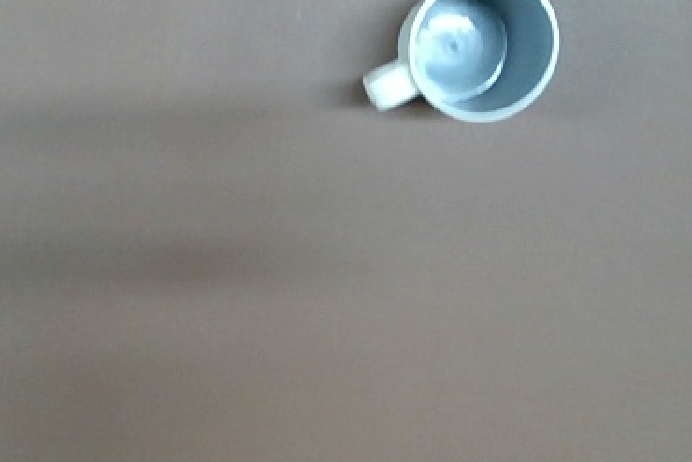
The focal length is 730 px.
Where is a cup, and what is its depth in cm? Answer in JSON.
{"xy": [479, 43], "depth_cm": 48.1}
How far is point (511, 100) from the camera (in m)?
0.425
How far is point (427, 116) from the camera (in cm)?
49.8
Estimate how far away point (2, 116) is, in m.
0.508
